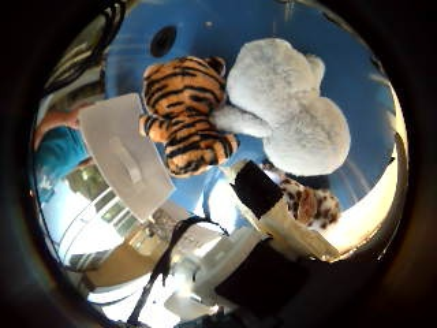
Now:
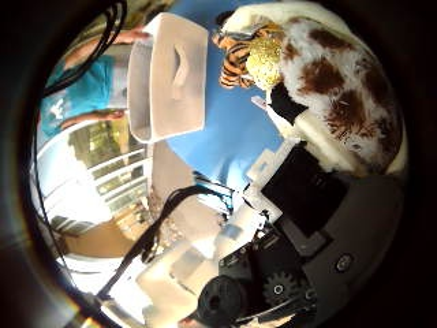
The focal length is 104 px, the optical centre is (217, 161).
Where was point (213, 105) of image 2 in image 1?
hidden
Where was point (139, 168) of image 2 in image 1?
hidden
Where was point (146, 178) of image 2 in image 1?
hidden
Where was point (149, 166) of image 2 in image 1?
hidden
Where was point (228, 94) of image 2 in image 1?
hidden
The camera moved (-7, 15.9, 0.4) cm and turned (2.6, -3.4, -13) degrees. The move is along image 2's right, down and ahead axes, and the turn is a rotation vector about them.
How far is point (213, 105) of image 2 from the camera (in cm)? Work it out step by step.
In image 1: hidden, so can't triangulate
Depth by eye ≈ 26.3 cm
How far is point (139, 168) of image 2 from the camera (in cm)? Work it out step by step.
In image 1: hidden, so can't triangulate
Depth by eye ≈ 277.9 cm
